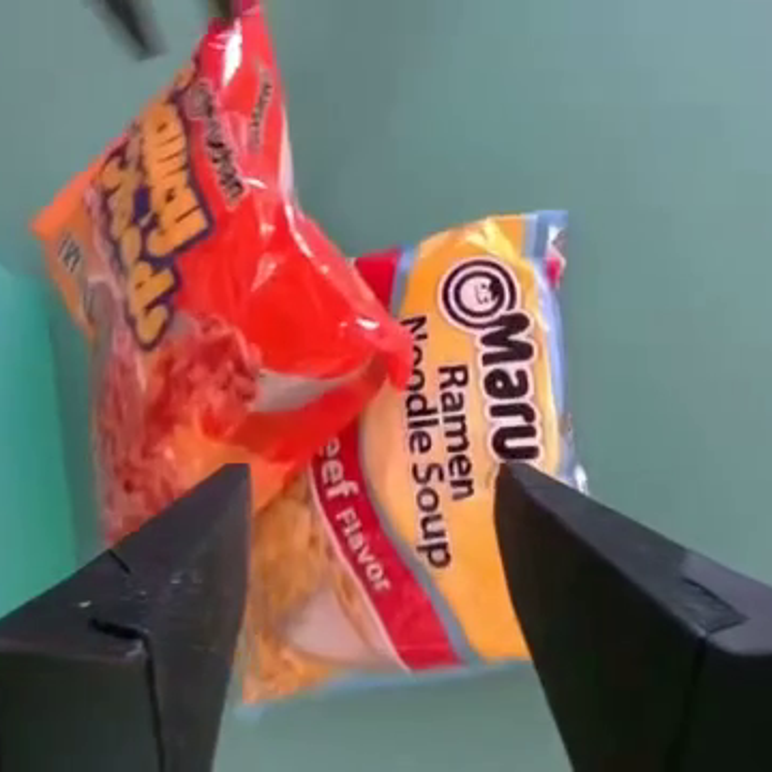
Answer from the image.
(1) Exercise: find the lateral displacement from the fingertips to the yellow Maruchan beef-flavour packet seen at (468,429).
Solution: Right 2.7 centimeters
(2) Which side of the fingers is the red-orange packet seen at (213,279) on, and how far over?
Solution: Left 3.9 centimeters
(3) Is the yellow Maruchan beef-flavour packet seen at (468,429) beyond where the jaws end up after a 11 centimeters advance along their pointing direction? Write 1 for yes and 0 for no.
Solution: 0
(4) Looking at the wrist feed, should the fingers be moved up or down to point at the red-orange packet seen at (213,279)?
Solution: Up
